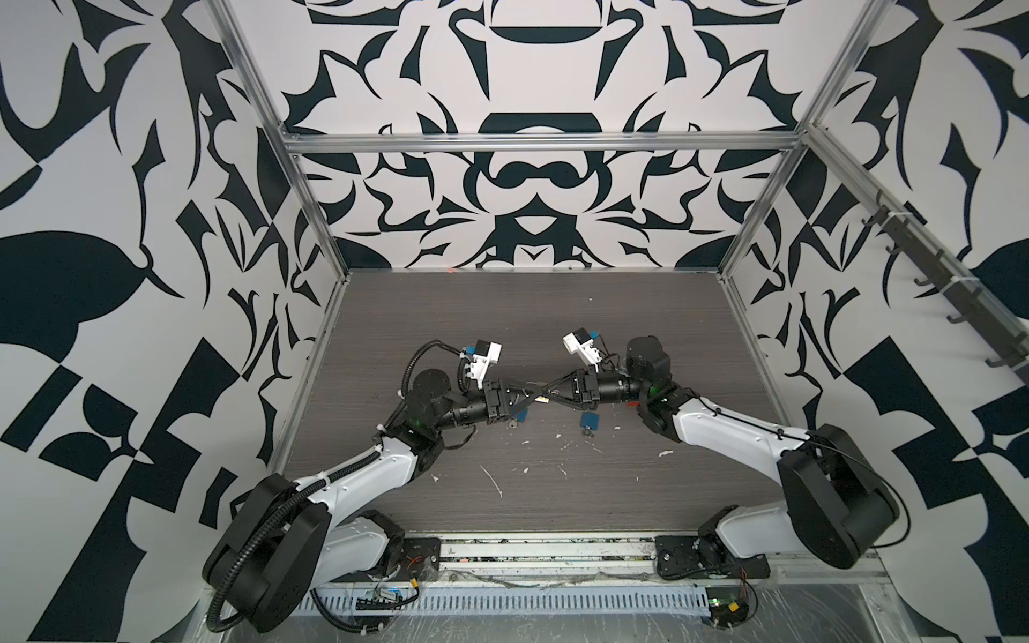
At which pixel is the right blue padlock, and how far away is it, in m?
(590, 421), 0.941 m
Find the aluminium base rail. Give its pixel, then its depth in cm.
(465, 560), 76.6 cm
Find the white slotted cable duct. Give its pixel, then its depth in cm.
(497, 599), 71.9 cm
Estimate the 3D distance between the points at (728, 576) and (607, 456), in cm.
28.9
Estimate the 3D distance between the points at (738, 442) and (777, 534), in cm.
13.3
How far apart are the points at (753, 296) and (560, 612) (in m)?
0.944
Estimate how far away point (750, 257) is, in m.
1.187
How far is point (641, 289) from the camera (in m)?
1.257
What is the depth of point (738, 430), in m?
0.544
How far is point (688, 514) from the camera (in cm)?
81.5
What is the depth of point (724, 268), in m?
1.272
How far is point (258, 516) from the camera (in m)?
0.433
